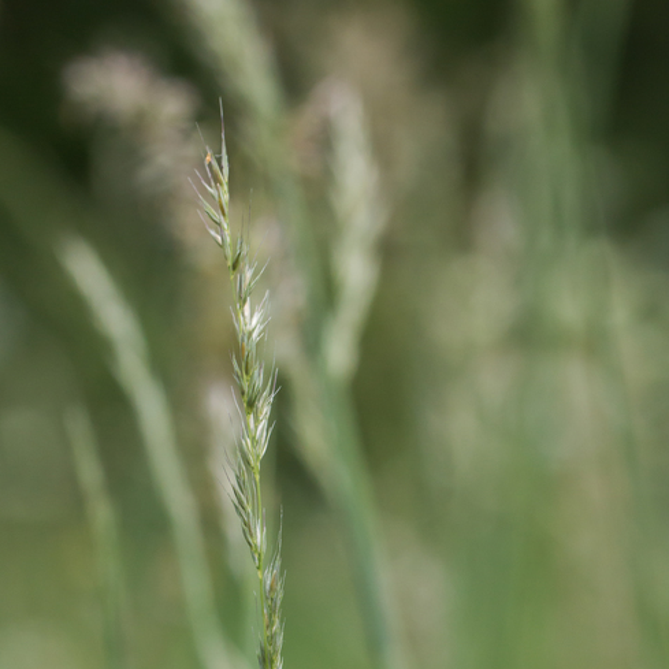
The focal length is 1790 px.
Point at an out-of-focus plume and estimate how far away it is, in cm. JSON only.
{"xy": [142, 125], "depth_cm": 31.8}
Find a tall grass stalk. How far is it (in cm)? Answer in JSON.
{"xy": [365, 549], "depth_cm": 31.1}
